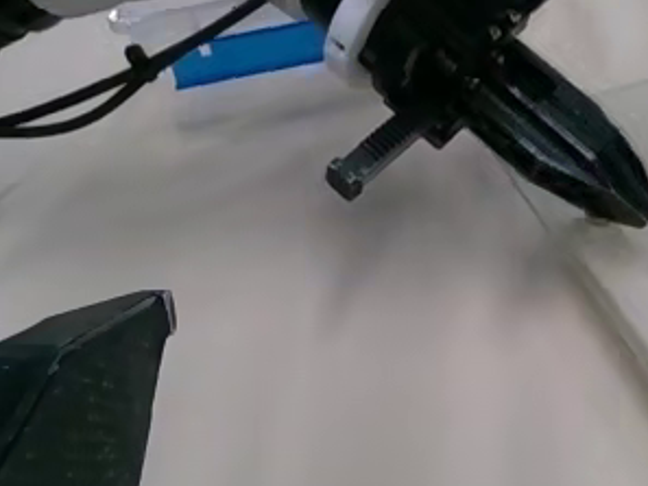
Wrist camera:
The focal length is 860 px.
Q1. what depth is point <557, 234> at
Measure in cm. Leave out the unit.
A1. 32.5

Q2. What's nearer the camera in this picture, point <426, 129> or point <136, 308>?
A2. point <136, 308>

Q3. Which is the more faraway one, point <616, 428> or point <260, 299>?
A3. point <260, 299>

